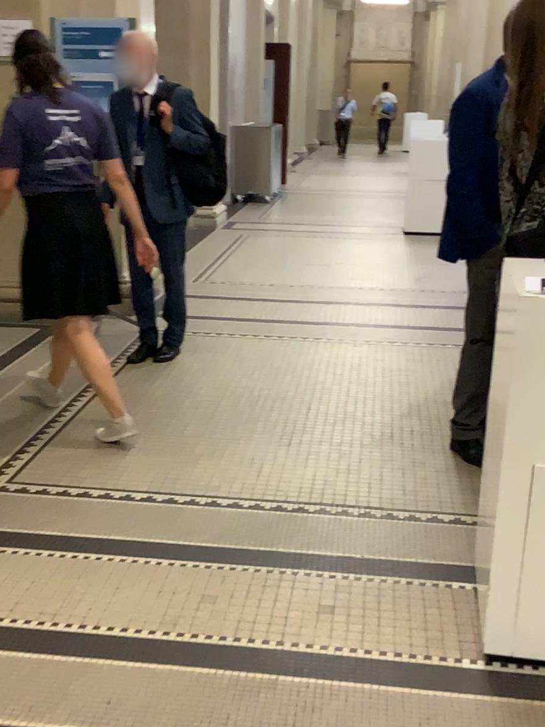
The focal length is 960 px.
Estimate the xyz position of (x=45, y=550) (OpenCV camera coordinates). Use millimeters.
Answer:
(-750, 618, 3137)

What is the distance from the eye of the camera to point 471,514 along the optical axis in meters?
3.49

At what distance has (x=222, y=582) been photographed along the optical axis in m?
2.94

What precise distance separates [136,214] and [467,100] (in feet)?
4.86

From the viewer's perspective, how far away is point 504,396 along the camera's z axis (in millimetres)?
2388

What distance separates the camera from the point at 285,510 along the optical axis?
3.51 meters

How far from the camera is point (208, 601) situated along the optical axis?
282 centimetres

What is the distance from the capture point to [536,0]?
3100 millimetres

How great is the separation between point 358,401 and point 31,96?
6.62ft

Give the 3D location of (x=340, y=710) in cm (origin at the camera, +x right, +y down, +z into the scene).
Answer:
(16, 84, 230)

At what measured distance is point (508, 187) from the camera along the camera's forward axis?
3.24 meters

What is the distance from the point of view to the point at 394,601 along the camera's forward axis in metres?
2.86

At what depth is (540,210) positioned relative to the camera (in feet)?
10.4

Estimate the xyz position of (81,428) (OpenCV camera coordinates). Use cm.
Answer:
(-85, 29, 425)
